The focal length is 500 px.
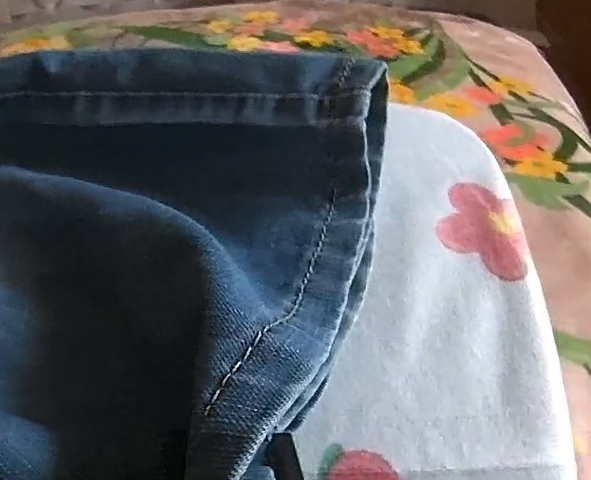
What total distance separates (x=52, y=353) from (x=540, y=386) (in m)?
0.15

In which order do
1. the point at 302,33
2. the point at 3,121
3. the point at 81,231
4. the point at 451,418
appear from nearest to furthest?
the point at 451,418, the point at 81,231, the point at 3,121, the point at 302,33

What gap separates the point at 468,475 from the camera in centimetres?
12.2

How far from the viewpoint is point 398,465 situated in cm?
12.5

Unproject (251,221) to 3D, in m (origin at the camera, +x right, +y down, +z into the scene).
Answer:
(-0.014, -0.006, 0.163)

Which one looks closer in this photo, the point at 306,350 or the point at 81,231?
the point at 306,350

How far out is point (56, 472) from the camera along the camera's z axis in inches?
4.12

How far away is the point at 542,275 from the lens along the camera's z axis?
1.720 feet

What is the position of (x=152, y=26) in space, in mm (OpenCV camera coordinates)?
(-326, -531, 1100)

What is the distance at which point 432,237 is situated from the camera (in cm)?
18.6

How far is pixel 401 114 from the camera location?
0.25m

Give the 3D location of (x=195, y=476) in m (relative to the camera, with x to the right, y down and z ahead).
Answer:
(-0.019, 0.046, 0.088)

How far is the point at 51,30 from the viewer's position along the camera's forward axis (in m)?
1.15

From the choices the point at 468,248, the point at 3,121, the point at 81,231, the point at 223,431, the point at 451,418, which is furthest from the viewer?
the point at 3,121

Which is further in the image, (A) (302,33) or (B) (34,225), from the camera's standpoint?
(A) (302,33)

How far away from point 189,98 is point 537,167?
63.3 centimetres

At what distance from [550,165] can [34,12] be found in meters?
1.96

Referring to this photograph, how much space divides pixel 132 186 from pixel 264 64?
2.86 inches

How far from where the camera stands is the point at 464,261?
7.02 inches

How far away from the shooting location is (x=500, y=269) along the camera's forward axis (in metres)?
0.18

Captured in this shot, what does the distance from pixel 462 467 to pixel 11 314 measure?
149 millimetres

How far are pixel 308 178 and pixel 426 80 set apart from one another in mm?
794

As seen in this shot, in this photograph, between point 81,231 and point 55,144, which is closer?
point 81,231
